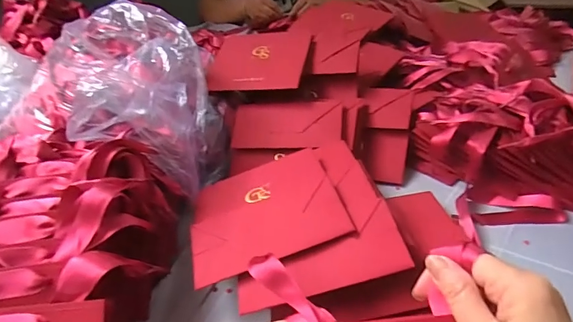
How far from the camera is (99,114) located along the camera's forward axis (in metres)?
0.37

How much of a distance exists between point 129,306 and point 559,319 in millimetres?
309

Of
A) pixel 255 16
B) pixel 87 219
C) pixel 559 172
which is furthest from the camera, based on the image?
pixel 255 16

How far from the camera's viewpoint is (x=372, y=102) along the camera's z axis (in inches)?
21.00

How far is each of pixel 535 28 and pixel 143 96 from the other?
2.660 feet

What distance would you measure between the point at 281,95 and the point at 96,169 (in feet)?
0.92

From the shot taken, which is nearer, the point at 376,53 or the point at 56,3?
the point at 376,53

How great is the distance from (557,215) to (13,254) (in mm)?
513

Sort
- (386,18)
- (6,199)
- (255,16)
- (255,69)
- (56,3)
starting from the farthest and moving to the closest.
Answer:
(255,16) > (56,3) > (386,18) > (255,69) > (6,199)

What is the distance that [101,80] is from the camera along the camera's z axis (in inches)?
14.21

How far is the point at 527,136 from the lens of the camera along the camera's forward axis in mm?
430

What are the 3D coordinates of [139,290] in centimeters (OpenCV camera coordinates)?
(-13.3, 11.7, 35.2)

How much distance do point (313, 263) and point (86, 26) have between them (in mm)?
400

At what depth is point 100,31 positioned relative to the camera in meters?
0.47

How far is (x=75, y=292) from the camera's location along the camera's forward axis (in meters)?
0.27

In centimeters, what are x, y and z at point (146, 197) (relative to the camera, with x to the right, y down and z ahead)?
(-13.1, 3.4, 36.7)

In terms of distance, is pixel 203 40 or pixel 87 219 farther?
pixel 203 40

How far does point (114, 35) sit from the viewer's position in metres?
0.47

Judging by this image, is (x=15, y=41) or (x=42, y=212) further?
(x=15, y=41)

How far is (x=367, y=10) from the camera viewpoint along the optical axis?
0.73m

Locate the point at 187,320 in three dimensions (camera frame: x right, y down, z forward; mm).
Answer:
(-90, 144, 354)

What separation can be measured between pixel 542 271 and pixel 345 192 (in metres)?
0.20

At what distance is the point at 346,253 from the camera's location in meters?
0.32
